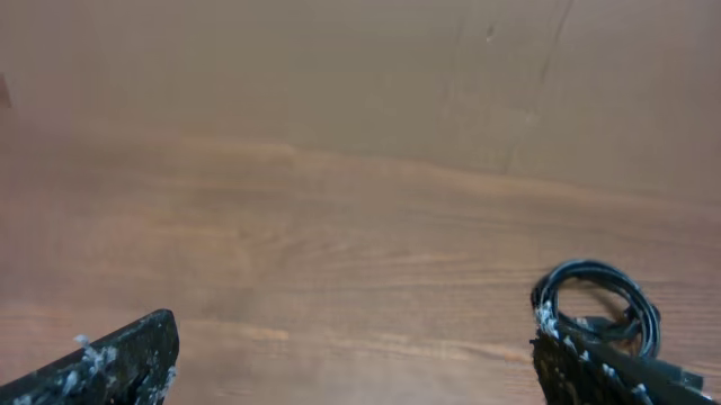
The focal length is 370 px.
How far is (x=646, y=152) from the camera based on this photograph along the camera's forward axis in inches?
25.12

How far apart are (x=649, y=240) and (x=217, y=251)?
0.580 m

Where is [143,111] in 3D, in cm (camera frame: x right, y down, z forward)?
(-34.7, -14.6, 57.8)

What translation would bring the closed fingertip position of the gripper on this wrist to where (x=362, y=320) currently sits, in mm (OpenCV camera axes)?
(1, 67, 219)

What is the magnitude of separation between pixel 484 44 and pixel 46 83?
2.191 feet

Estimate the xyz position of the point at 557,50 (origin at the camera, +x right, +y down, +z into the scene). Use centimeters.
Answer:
(29.7, -23.3, 55.1)

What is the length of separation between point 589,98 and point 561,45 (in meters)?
0.105

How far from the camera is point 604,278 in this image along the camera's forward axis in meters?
0.380

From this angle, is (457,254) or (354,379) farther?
(457,254)

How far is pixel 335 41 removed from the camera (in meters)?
0.536

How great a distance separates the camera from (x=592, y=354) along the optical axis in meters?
0.074

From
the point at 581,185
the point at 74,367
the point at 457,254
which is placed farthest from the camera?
the point at 581,185

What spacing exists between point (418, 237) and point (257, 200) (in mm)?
201

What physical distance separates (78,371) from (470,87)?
0.596 metres

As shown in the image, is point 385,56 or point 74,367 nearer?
point 74,367

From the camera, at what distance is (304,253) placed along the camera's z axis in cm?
37.8

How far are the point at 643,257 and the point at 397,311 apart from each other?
14.75 inches

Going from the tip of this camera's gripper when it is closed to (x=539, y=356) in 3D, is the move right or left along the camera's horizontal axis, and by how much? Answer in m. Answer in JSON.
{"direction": "right", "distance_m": 0.047}

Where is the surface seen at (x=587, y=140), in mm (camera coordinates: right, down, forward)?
(388, -109, 624)

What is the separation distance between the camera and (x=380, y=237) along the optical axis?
0.423 metres

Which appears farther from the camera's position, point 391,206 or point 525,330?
point 391,206

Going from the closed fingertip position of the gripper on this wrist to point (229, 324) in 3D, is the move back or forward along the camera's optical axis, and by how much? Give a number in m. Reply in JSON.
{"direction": "forward", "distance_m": 0.193}

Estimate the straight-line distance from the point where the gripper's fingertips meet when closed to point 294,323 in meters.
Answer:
0.221

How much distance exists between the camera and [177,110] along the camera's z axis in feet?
1.898

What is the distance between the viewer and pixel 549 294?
1.166 ft

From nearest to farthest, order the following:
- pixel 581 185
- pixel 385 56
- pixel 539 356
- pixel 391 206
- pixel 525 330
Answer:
pixel 539 356 → pixel 525 330 → pixel 391 206 → pixel 385 56 → pixel 581 185

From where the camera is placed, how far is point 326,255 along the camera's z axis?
14.93 inches
